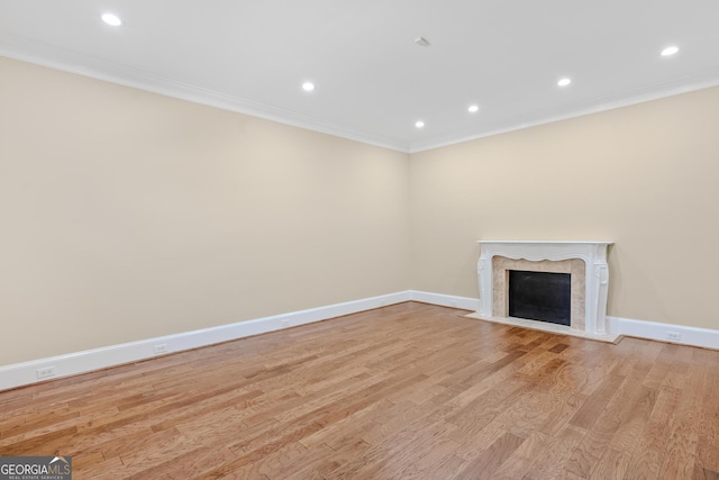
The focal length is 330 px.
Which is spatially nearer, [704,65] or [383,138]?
[704,65]

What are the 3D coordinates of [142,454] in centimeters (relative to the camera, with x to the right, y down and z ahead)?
(-126, 125, 194)

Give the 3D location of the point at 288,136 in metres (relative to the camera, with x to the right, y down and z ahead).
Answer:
(-0.99, -1.44, 4.64)

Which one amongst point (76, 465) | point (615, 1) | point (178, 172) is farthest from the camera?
point (178, 172)

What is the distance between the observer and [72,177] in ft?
10.1

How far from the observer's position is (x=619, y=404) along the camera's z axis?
7.96 ft

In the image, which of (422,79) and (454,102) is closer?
(422,79)

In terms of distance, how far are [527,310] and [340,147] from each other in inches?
147

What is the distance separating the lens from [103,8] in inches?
96.1

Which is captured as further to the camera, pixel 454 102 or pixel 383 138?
pixel 383 138

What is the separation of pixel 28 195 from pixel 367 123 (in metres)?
3.96

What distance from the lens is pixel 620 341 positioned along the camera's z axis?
384cm

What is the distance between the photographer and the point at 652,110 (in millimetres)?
3857

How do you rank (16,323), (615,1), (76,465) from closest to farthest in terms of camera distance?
(76,465)
(615,1)
(16,323)

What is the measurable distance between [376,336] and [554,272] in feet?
8.44

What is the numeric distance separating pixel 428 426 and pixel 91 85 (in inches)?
164

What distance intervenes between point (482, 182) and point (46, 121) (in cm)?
530

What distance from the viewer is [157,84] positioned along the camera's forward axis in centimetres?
352

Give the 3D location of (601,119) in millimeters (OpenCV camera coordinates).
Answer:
(3034, -1507, 4184)

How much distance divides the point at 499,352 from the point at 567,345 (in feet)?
2.91

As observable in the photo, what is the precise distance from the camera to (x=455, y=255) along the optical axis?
223 inches

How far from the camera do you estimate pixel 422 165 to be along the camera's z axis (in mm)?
6129

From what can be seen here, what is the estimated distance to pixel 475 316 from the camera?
502 cm
